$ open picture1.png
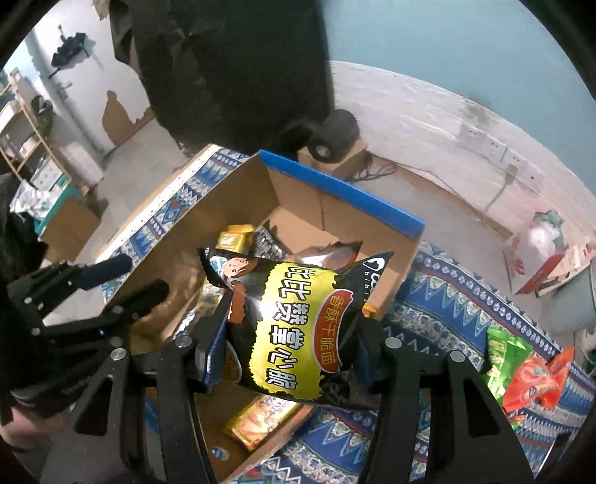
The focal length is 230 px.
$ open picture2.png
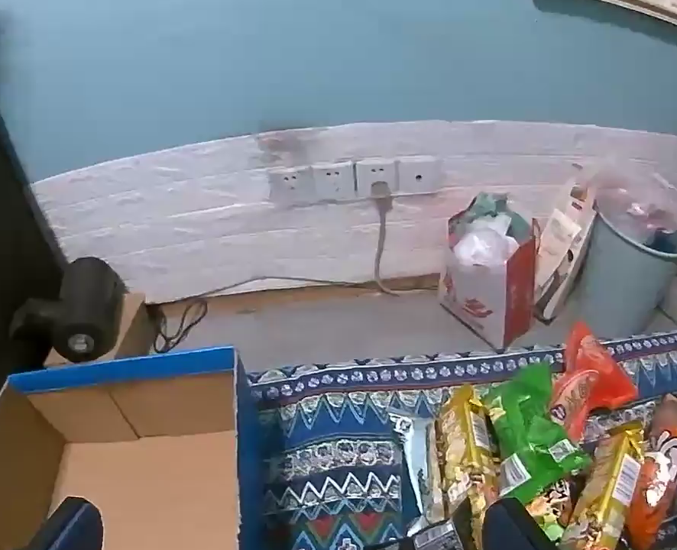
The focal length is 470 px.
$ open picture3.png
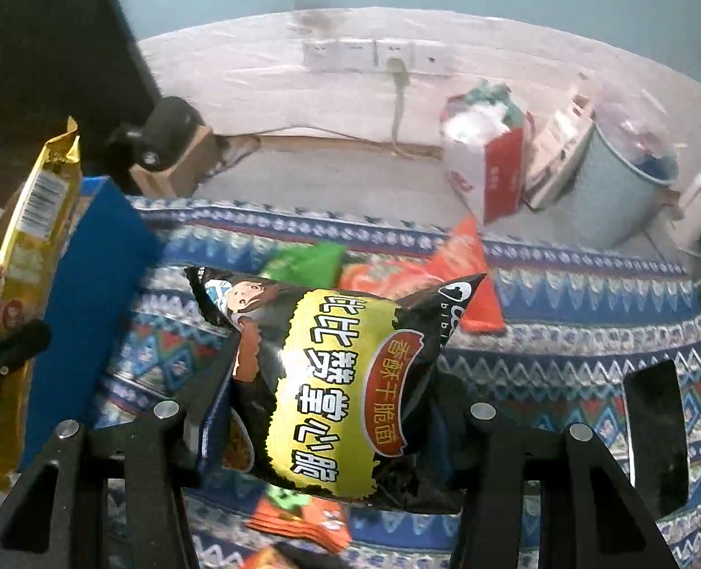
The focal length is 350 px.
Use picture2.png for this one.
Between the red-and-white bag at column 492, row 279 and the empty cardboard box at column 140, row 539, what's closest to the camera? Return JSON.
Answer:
{"estimate": "empty cardboard box"}
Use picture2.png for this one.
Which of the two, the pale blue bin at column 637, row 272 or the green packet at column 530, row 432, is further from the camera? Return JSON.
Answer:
{"estimate": "pale blue bin"}
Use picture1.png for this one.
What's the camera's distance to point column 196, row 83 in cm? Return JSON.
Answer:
{"estimate_cm": 43.6}
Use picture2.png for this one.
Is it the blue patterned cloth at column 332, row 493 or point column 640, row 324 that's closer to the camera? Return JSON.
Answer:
{"estimate": "blue patterned cloth at column 332, row 493"}
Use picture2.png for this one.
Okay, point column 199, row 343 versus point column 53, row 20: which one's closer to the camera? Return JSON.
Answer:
{"estimate": "point column 53, row 20"}
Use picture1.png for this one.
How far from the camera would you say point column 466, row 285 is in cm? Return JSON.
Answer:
{"estimate_cm": 22.4}
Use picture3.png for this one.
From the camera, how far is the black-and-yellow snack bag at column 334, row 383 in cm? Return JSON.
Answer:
{"estimate_cm": 8.5}
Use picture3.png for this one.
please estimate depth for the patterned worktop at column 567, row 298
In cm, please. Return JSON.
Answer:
{"estimate_cm": 28.3}
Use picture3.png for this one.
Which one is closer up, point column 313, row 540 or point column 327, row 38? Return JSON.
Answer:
{"estimate": "point column 313, row 540"}
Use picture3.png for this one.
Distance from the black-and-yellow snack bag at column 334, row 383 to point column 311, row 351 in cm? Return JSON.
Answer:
{"estimate_cm": 1.0}
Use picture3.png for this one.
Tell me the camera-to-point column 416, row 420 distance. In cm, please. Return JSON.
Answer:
{"estimate_cm": 8.8}
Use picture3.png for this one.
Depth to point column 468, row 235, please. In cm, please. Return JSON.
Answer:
{"estimate_cm": 25.9}
